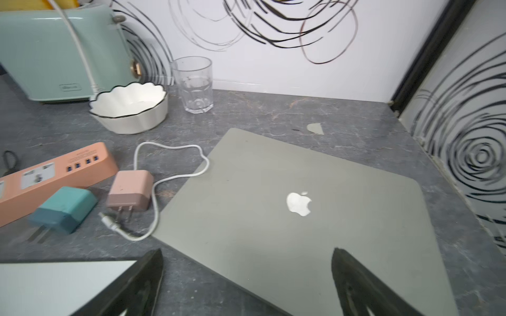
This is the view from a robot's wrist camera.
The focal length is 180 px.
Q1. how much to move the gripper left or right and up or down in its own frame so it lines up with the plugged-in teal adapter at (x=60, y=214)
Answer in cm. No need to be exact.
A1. 22 centimeters left, 6 centimeters down

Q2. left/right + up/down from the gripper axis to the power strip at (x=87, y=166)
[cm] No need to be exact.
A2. 23 centimeters left, 3 centimeters down

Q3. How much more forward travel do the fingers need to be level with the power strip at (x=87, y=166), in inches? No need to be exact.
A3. 6 inches

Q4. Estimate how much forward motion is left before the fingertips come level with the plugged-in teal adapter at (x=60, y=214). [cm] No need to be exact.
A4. 9 centimeters

